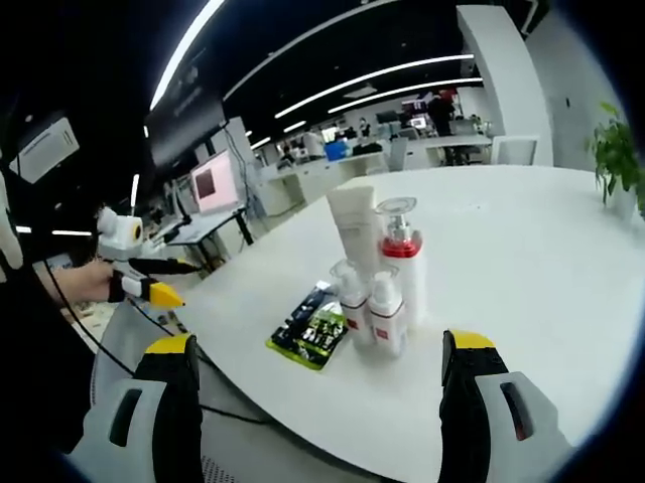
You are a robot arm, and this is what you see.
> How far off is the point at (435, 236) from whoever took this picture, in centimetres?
41.9
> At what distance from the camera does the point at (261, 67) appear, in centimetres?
250.0
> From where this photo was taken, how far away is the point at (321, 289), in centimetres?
39.0
